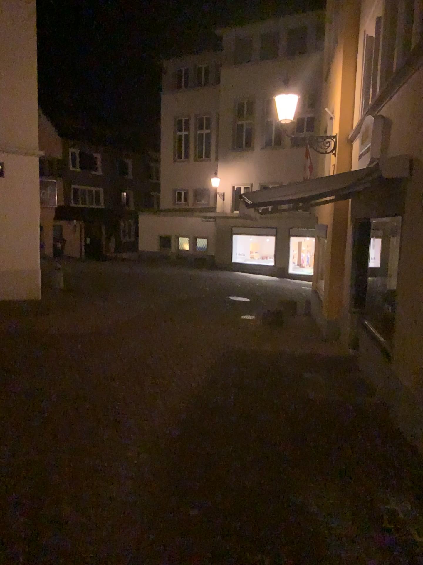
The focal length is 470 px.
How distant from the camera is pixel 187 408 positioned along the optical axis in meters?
4.77

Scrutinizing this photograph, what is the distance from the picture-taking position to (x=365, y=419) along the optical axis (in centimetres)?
453

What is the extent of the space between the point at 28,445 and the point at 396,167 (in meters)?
4.08

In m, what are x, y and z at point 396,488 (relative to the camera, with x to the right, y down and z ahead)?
(1.28, 1.45, 3.24)

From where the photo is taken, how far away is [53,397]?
4621 millimetres

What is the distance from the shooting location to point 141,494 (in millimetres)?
3092

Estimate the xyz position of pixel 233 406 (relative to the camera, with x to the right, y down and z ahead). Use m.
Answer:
(0.24, 1.34, 4.88)

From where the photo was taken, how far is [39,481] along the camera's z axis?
3.12 m

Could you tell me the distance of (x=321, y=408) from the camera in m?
4.82

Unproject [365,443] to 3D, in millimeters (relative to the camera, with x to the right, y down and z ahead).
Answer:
(1310, 1411, 3980)

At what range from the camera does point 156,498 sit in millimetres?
3053

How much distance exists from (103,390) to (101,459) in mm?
1485

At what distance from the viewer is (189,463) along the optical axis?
11.8 ft

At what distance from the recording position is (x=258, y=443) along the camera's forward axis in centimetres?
397

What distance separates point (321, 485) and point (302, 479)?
153 mm
